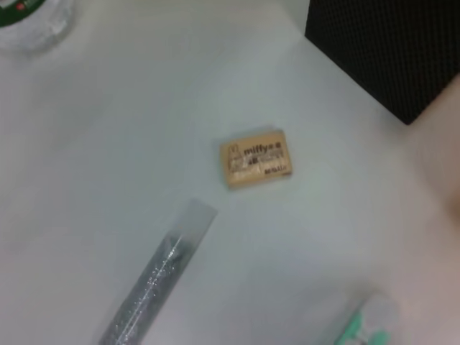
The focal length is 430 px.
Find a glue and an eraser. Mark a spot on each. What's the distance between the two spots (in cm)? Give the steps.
Glue: at (155, 280), depth ≈ 19.8 cm
Eraser: at (256, 158), depth ≈ 19.8 cm
Gap in the image plane ≈ 7.2 cm
Depth gap = 19.8 - 19.8 = 0.0 cm
Distance = √(gap in the image plane² + depth gap²) = √(7.2² + 0.0²) = 7.2 cm
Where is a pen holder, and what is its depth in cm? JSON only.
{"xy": [388, 43], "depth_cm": 17.6}
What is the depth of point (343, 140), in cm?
21.2
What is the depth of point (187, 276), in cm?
19.9
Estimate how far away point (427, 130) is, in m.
0.21
